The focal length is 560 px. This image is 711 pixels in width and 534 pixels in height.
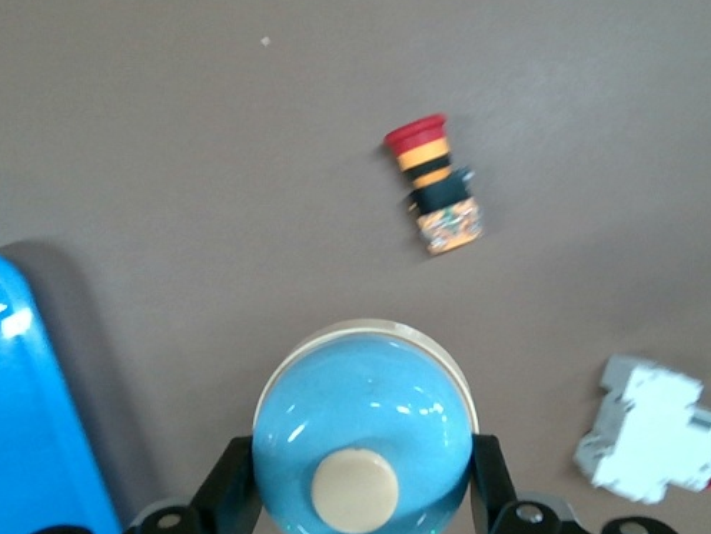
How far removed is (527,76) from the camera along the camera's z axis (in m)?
0.338

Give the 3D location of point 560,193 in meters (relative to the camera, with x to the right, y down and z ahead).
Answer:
(0.130, -0.046, 0.341)

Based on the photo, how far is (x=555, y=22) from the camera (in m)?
0.335

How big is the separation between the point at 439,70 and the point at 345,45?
6.1 cm

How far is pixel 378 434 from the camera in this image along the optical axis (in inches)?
5.13

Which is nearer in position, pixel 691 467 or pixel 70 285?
pixel 691 467

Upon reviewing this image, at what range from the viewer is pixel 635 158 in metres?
0.337

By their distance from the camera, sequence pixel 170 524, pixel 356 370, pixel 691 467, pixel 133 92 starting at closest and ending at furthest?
pixel 170 524 < pixel 356 370 < pixel 691 467 < pixel 133 92

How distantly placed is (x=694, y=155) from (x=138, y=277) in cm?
36.2

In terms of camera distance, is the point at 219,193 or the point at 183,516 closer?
the point at 183,516

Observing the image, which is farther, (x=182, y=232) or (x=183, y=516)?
(x=182, y=232)

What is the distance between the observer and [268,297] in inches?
14.00

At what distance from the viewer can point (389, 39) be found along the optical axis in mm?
341

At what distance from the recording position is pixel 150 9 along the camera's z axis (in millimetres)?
348

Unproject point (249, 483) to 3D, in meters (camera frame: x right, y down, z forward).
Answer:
(-0.027, 0.056, 0.147)

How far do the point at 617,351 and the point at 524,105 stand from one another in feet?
0.554

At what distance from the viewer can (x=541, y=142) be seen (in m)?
0.340

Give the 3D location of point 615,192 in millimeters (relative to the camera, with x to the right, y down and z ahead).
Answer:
(166, -47, 339)

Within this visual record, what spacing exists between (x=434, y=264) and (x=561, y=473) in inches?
6.33

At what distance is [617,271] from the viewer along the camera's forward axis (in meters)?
0.343

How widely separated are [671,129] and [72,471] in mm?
421

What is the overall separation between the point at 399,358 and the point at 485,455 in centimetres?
3.3

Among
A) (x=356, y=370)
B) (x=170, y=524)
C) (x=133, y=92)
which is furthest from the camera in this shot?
(x=133, y=92)
